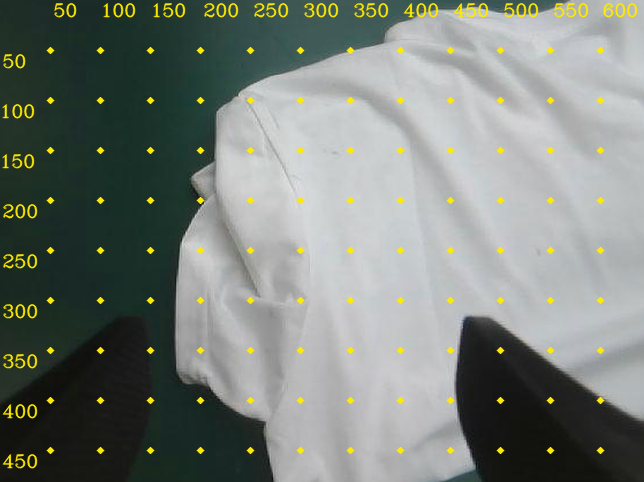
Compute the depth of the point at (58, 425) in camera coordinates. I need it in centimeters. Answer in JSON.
{"result_cm": 8.0}
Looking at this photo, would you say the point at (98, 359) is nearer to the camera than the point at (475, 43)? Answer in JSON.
{"result": true}
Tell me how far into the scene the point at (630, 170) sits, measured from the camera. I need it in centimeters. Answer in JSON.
{"result_cm": 41.4}
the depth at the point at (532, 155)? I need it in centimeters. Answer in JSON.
{"result_cm": 41.0}
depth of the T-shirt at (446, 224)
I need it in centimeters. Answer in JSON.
{"result_cm": 39.2}
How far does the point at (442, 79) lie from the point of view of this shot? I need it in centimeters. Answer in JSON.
{"result_cm": 41.4}
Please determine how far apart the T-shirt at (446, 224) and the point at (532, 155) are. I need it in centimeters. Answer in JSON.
{"result_cm": 8.4}
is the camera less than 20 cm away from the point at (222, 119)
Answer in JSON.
{"result": false}
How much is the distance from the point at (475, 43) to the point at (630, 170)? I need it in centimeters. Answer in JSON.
{"result_cm": 14.3}
